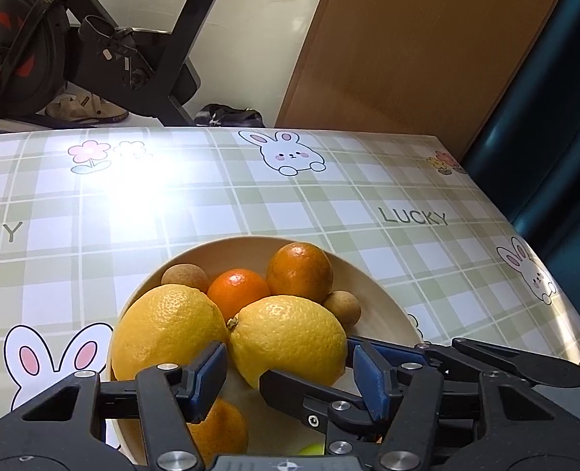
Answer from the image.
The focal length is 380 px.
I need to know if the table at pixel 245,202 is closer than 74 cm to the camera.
Yes.
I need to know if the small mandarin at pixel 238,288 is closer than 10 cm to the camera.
No.
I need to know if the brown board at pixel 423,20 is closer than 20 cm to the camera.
No.
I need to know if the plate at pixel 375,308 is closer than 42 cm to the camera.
Yes.
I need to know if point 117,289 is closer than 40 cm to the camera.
Yes.
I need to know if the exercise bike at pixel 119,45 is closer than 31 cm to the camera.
No.
